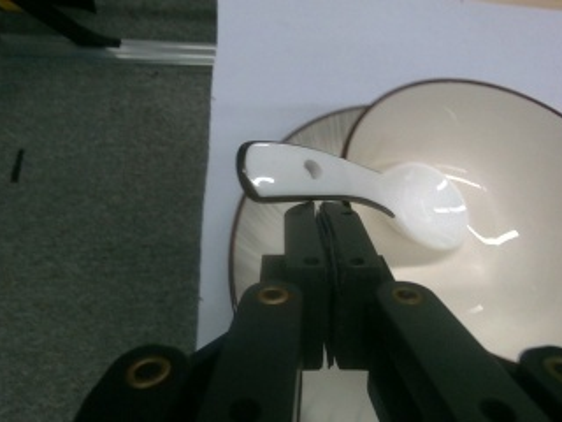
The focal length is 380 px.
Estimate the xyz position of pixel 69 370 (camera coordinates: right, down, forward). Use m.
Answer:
(-0.423, 0.318, 0.756)

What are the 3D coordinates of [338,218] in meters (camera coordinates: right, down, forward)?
(0.015, 0.002, 0.099)

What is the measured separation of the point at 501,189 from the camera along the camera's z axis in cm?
19.3

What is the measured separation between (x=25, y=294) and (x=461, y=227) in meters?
0.905

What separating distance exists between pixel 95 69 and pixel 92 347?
2.601 ft

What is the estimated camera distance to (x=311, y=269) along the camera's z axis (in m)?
0.079

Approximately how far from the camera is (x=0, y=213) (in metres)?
0.889

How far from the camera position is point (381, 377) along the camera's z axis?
0.231ft

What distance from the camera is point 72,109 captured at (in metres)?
1.045

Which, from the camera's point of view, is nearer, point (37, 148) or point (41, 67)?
point (37, 148)

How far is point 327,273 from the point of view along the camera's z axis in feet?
0.266

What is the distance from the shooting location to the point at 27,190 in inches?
36.34

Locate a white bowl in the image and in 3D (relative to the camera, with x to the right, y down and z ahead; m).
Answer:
[541, 218], at (0.122, 0.004, 0.177)

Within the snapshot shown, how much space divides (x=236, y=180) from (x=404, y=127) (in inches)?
3.70

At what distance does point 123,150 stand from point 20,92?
0.359 metres

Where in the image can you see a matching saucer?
[322,132]

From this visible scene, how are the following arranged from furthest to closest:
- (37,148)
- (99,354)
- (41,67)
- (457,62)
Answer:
(41,67)
(37,148)
(99,354)
(457,62)

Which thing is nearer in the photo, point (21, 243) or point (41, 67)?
point (21, 243)

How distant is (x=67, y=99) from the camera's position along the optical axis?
1.059m

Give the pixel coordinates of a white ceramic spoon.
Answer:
[364,189]
